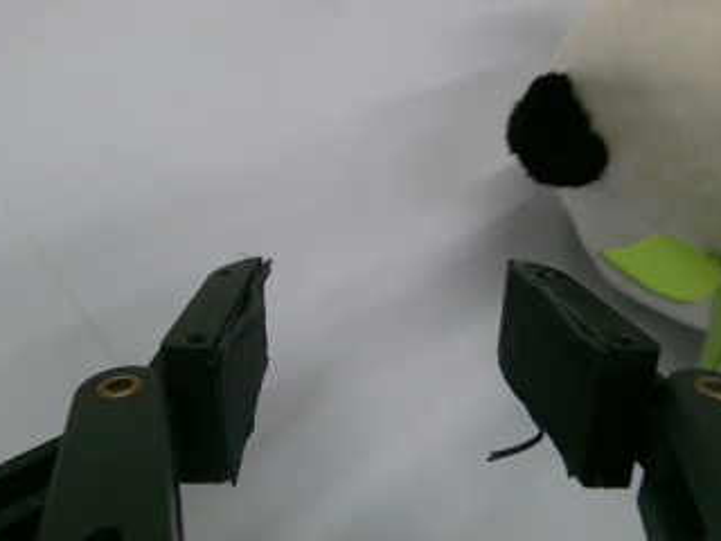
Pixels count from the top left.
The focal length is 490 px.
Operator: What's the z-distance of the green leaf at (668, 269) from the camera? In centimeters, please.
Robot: That's 13.7 cm.
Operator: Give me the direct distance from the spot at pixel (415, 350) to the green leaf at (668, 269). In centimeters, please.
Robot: Best guess: 7.5 cm.
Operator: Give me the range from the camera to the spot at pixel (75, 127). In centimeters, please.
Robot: Somewhere near 17.1 cm.
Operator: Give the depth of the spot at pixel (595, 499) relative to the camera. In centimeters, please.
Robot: About 14.7 cm from the camera.
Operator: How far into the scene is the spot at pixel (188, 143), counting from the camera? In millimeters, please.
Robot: Looks like 181 mm.
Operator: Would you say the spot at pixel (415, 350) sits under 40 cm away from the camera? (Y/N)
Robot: Y
